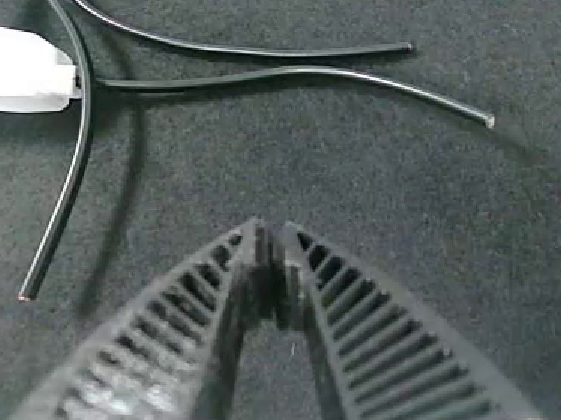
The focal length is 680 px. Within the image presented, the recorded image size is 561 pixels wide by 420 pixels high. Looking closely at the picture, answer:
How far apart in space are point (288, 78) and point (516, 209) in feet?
0.25

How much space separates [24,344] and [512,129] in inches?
5.93

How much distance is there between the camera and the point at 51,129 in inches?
8.74

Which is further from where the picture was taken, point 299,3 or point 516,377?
point 299,3

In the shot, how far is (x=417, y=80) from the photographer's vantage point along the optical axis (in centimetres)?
19.5

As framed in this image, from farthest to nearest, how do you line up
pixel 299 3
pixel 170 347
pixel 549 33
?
pixel 299 3
pixel 549 33
pixel 170 347

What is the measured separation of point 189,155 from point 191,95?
0.02 meters

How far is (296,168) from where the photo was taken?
0.20 m

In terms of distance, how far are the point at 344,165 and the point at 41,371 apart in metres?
0.10

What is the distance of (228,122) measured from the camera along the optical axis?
20.7 centimetres

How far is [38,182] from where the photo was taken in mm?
218

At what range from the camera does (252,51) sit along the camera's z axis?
0.21 metres

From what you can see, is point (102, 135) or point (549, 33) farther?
point (102, 135)

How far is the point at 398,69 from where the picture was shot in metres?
0.20

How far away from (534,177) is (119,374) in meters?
0.13

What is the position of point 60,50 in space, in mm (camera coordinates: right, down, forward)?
(-72, -53, 227)

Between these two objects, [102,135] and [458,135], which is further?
[102,135]

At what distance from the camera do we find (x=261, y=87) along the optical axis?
0.21 m

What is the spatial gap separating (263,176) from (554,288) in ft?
0.28

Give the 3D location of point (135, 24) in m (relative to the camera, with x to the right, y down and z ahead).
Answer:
(-0.048, -0.061, 0.225)

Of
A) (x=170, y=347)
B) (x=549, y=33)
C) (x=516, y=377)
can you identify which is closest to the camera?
(x=170, y=347)

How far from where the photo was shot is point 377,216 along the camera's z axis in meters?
0.19

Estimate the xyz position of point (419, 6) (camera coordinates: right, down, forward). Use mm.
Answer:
(42, -62, 201)
